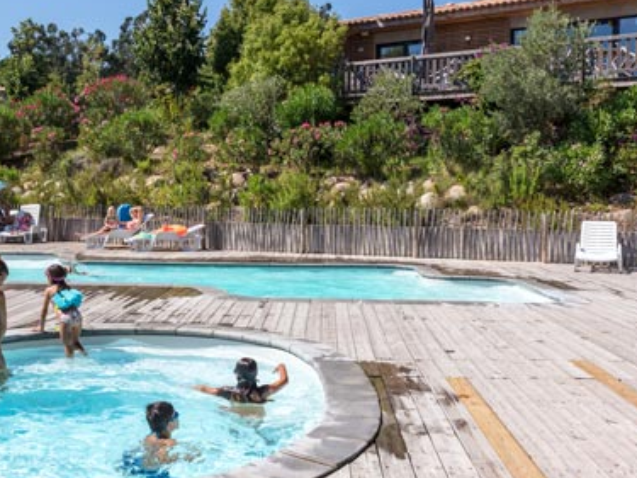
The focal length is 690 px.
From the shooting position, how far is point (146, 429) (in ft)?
17.2

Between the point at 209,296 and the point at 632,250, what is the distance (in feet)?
27.6

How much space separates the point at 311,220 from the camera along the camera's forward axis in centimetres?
1515

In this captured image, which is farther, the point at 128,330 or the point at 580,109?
the point at 580,109

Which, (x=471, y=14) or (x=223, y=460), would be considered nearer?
(x=223, y=460)

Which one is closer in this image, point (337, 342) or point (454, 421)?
point (454, 421)

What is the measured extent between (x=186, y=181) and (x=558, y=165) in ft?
28.8

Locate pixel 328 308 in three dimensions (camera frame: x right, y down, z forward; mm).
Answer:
(99, 817, 8247)

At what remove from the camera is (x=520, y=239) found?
1418cm

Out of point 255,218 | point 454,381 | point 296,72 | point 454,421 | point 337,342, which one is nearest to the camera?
point 454,421

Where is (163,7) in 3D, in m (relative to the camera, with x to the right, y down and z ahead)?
(-5.67, -8.47, 24.85)

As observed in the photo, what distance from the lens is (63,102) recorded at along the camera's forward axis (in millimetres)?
24121

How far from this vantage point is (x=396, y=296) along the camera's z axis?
11.5m

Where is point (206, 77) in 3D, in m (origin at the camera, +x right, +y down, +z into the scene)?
(-4.02, -5.76, 24.43)

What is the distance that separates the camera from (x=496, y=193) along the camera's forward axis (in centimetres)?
1546

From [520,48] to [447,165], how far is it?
3.28 meters

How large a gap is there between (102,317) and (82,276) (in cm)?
511

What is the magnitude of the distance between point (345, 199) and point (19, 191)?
33.4 feet

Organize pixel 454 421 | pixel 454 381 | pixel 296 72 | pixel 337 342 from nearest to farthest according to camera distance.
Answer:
pixel 454 421, pixel 454 381, pixel 337 342, pixel 296 72

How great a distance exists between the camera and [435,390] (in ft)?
15.9

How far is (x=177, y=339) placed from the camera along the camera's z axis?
6709mm

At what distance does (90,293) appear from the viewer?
30.2 feet

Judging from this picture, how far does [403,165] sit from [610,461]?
14286 millimetres
